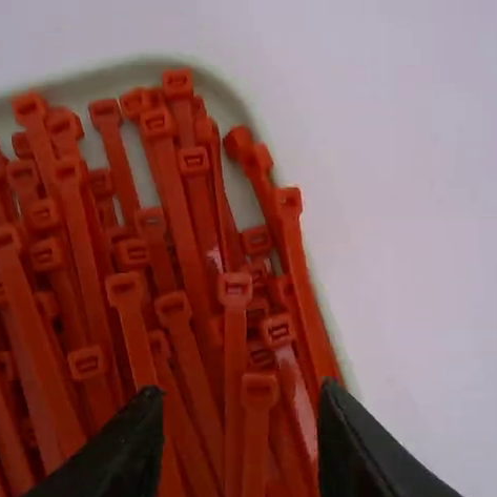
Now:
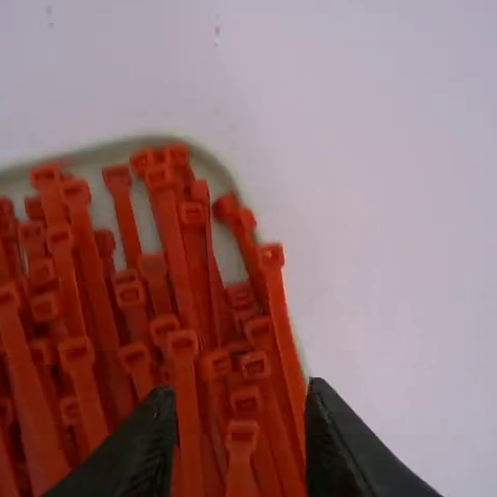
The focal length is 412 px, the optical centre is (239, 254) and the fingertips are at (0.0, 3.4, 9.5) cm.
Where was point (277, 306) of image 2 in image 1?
[296, 256]
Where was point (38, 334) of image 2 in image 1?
[39, 283]
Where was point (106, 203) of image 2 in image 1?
[96, 143]
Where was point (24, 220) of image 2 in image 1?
[12, 159]
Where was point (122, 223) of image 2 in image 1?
[114, 167]
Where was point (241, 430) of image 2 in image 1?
[257, 385]
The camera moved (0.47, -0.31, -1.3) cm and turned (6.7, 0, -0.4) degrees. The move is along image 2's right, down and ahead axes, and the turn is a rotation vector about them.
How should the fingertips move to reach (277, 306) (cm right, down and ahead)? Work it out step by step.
Match in image 1: (296, 256)
Lens distortion: small
Corrected for the turn = (296, 256) rotated by (-6.7, 0, 0.4) degrees = (296, 305)
Shift in x = 296 − 277 = 19 px
Pixels from centre = 296 − 239 = 57 px
Depth = (focal length × move right − pixels from centre × move ahead) ÷ shift = (412 × 0.47 − 57 × (-1.3)) ÷ 19 = (193.64 − (-74.1)) ÷ 19 = 267.74 ÷ 19 = 14.1 cm
Right of the camera = (x − centre x) × depth ÷ focal length = (277 − 239) × 14.1 ÷ 412 = 1.3 cm
Down from the camera = (y − centre y) × depth ÷ focal length = (306 − 254) × 14.1 ÷ 412 = 1.8 cm
Offset = (right, down, depth) − fingertips = (1.3, 1.8, 14.1) − (0.0, 3.4, 9.5) = (1.3, -1.6, 4.6) cm
Is that point where the fingertips would close? no
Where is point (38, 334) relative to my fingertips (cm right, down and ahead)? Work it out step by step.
Match in image 1: (39, 283)
Lens distortion: small
Corrected for the turn = (39, 283) rotated by (-6.7, 0, 0.4) degrees = (36, 331)
Shift in y = 331 − 334 = -3 px, too small to triangulate
Estimated depth ≈ 12.3 cm
Right of the camera = (x − centre x) × depth ÷ focal length = (38 − 239) × 12.3 ÷ 412 = -6.0 cm
Down from the camera = (y − centre y) × depth ÷ focal length = (334 − 254) × 12.3 ÷ 412 = 2.4 cm
Offset = (right, down, depth) − fingertips = (-6.0, 2.4, 12.3) − (0.0, 3.4, 9.5) = (-6.0, -1.0, 2.8) cm
Is that point where the fingertips would close? no
